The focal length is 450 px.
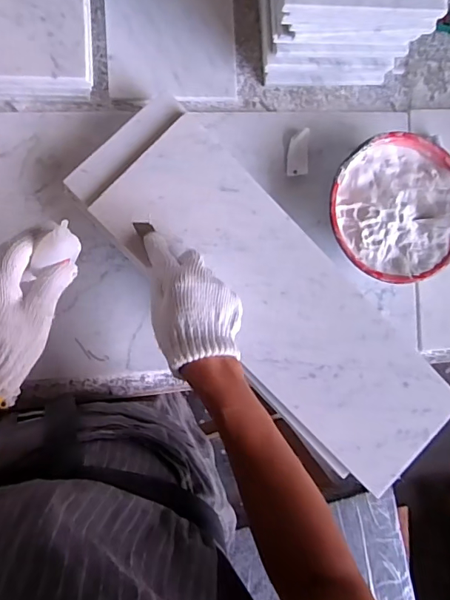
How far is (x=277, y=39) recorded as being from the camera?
469 millimetres

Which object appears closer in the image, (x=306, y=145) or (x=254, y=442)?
(x=254, y=442)

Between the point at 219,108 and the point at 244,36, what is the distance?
9.8cm

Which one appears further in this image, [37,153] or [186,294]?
[37,153]

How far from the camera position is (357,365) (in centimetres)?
52.7

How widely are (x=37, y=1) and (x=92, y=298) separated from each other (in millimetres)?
309

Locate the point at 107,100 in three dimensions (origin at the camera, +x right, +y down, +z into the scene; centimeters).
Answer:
(-14.0, -23.7, 50.7)

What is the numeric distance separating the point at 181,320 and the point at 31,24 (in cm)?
33.0

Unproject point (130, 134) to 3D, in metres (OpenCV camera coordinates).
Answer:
(-0.104, -0.180, 0.469)

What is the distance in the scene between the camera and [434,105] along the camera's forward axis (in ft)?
2.003

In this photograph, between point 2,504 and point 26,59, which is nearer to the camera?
point 2,504

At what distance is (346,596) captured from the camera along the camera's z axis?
330 mm

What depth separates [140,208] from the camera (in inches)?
18.47

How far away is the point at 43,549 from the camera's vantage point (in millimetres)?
222

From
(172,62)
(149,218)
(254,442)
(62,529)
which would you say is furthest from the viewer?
(172,62)

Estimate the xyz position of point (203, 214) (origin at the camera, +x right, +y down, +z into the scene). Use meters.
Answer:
(-0.026, -0.095, 0.485)

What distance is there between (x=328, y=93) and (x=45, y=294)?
17.28 inches

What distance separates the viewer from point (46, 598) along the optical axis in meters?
0.199

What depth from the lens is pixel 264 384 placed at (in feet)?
1.656

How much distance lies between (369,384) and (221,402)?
0.718ft

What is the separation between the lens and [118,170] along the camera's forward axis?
46.7 cm

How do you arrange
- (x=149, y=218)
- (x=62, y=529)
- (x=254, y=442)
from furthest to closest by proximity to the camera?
(x=149, y=218), (x=254, y=442), (x=62, y=529)

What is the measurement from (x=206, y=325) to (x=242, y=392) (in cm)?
6.6
